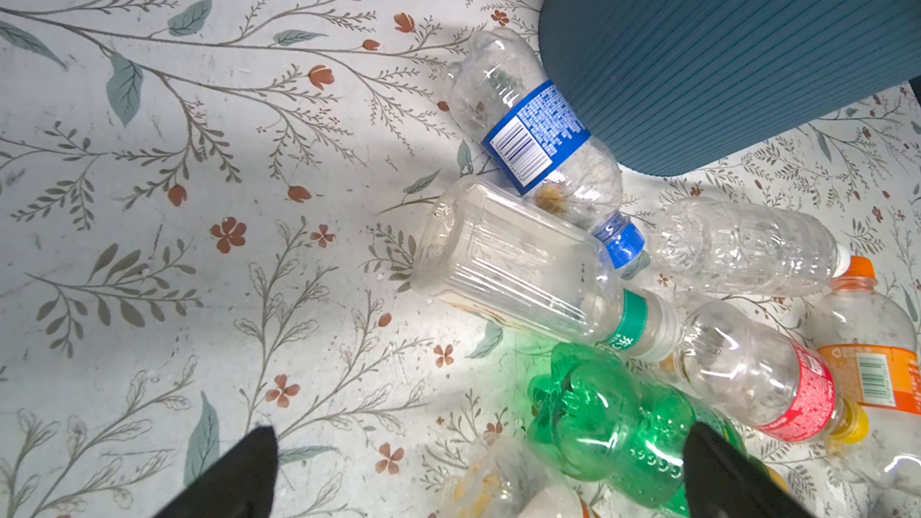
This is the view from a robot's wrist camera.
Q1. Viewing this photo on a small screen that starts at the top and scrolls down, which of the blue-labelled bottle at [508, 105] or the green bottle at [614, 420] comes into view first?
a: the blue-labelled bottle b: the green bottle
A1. a

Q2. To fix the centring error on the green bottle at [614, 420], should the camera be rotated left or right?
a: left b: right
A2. b

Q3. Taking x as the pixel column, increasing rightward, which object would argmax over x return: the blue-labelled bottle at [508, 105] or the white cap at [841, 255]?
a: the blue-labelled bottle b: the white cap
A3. b

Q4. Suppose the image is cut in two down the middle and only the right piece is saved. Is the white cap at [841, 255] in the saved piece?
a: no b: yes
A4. b

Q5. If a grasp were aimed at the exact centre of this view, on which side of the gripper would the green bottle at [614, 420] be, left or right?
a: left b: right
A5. b

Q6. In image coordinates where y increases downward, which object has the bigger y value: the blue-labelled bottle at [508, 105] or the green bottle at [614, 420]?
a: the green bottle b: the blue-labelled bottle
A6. a

